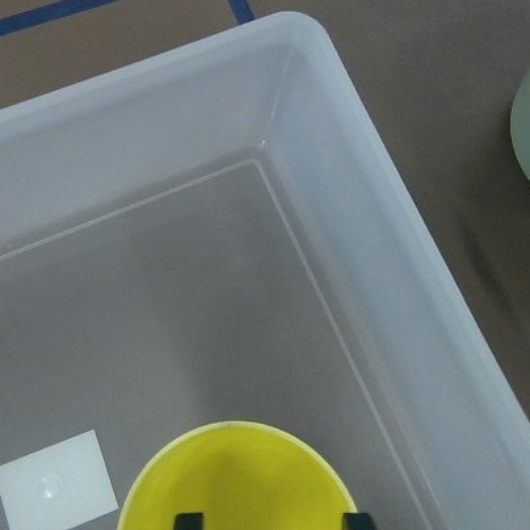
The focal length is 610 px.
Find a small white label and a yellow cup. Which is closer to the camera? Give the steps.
Small white label: at (57, 487), depth: about 26.0 cm
Yellow cup: at (255, 484), depth: about 22.7 cm
Comparison: 22.7 < 26.0
Closer to the camera: yellow cup
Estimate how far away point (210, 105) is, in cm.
25.1
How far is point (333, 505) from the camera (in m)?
0.212
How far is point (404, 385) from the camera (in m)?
0.259
